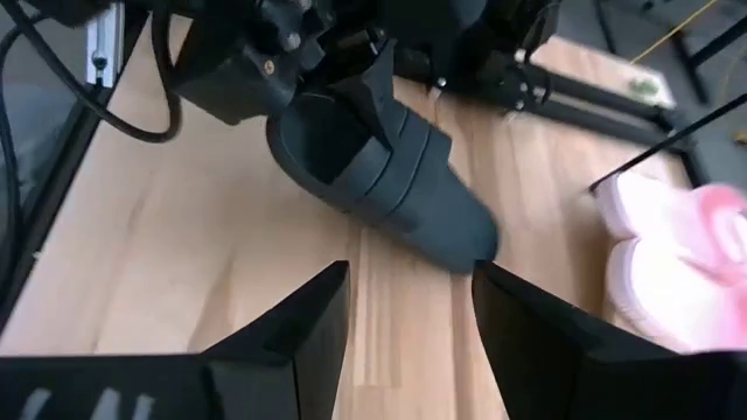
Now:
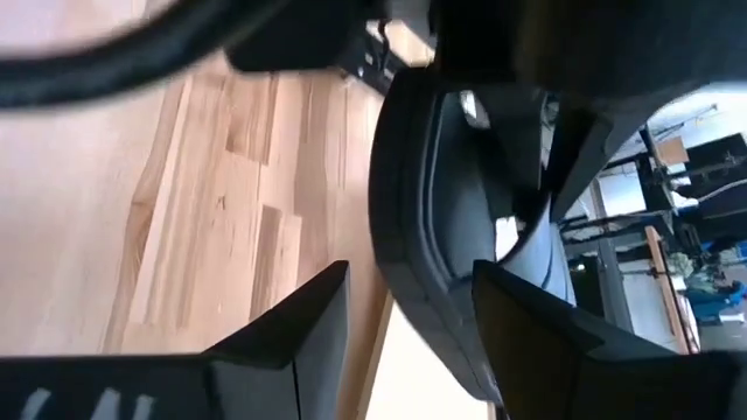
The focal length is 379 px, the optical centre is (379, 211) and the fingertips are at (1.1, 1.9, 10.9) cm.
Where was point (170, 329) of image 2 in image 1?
[387, 389]
